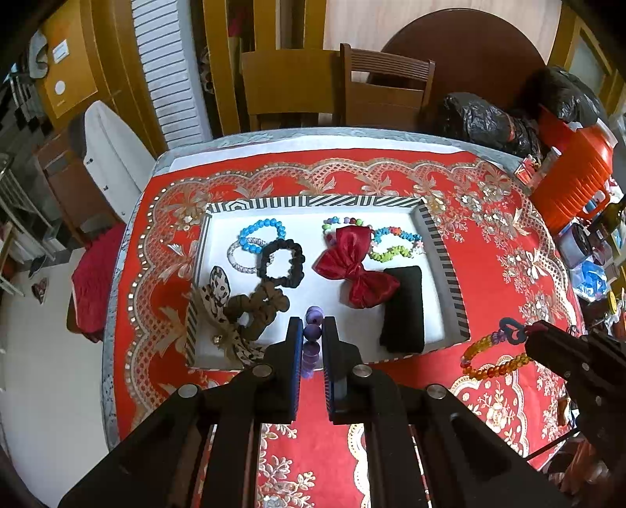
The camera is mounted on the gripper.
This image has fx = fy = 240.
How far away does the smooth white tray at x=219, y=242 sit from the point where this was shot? The camera is 32.4 cm from the smooth white tray at x=219, y=242.
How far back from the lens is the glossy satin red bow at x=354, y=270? 29.4 cm or so.
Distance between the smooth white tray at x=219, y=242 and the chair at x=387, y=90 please I get 82.4 cm.
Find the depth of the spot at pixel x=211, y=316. It's 24.9 cm away.
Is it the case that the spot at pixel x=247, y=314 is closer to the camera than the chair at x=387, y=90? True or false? True
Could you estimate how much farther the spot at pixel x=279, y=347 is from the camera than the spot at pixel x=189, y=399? By about 3.5 cm.
